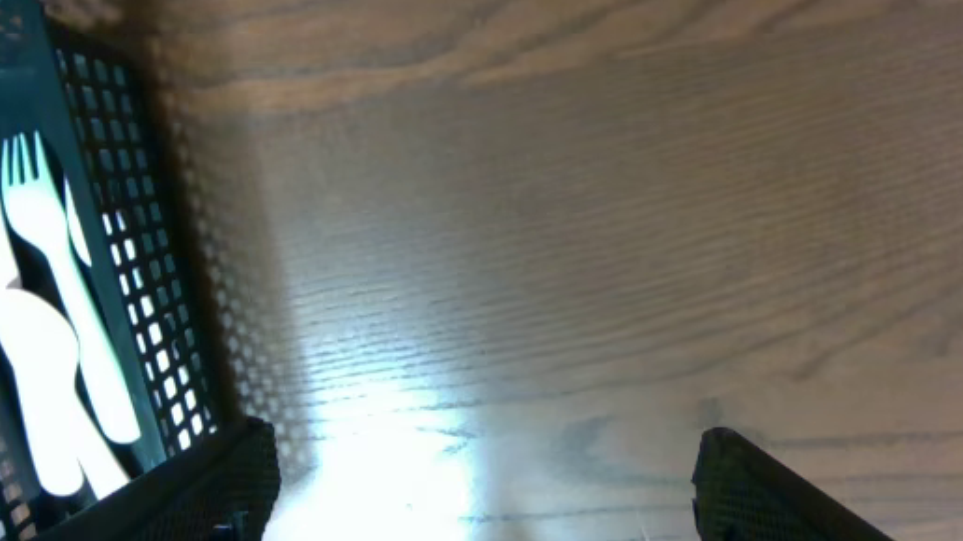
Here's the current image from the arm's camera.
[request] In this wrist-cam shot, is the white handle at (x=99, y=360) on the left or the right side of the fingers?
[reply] left
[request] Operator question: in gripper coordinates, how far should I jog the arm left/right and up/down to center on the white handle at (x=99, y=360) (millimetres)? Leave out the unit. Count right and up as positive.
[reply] [-190, -103]
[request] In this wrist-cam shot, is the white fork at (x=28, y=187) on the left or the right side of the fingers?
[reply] left
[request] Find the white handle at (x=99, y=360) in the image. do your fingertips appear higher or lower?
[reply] lower
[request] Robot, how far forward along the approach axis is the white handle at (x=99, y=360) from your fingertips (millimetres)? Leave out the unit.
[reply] 173
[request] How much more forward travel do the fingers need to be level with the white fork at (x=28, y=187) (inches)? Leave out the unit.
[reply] 7.6
